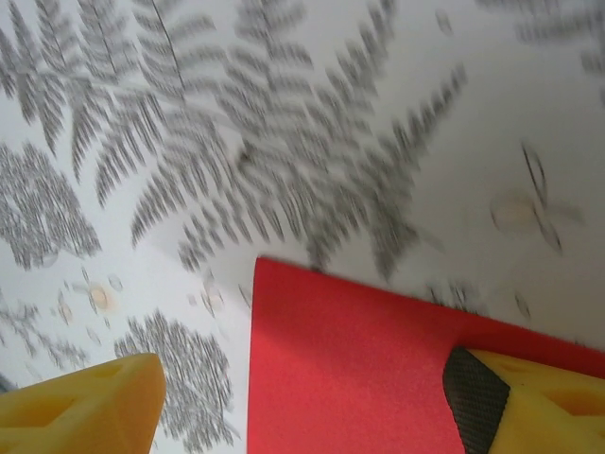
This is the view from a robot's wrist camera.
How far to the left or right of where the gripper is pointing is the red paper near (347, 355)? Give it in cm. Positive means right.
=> +1
